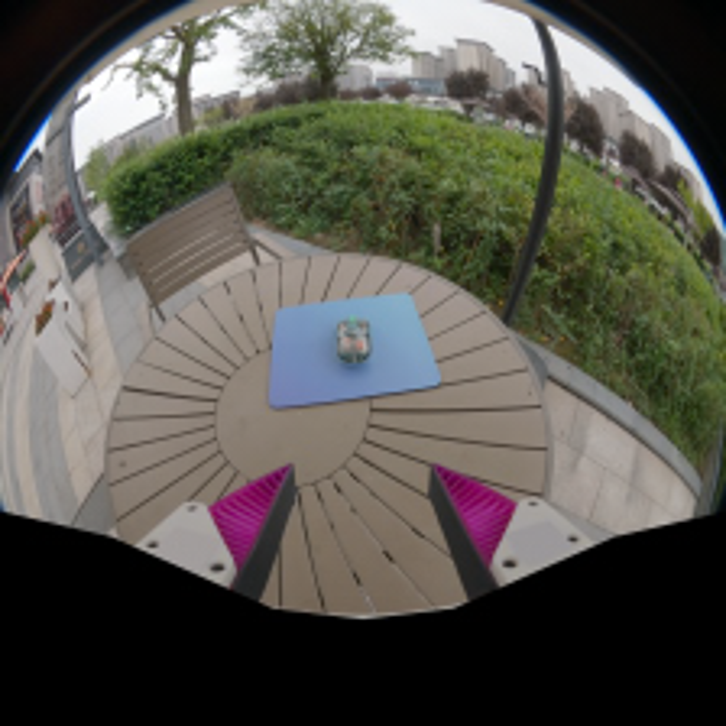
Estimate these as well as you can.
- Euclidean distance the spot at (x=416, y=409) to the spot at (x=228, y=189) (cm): 105.7
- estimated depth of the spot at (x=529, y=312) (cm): 134.6
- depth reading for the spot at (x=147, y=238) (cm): 73.8
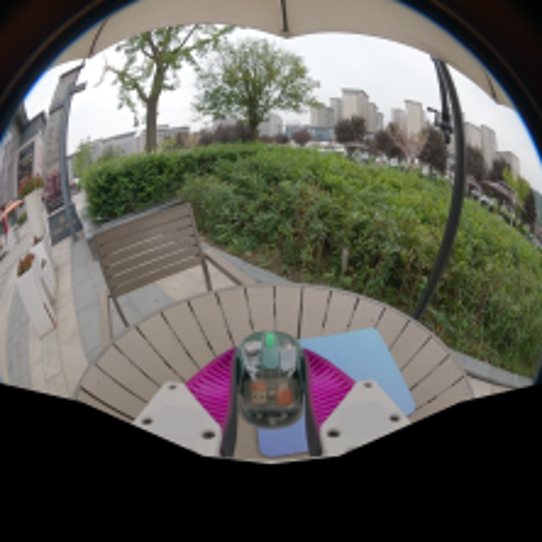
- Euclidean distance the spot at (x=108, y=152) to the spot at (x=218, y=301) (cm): 517.2
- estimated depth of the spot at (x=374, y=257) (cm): 140.7
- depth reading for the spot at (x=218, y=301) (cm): 49.6
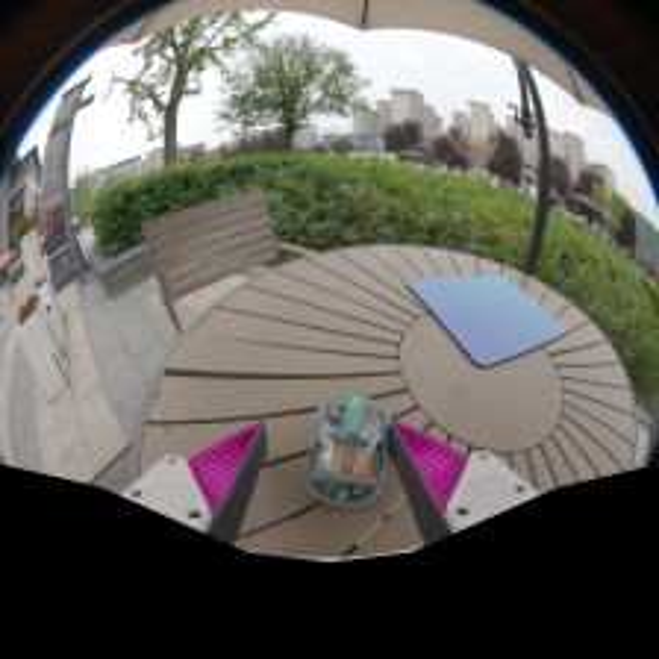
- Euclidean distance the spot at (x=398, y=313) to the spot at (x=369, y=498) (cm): 26.0
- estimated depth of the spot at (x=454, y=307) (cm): 35.8
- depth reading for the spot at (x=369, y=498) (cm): 14.0
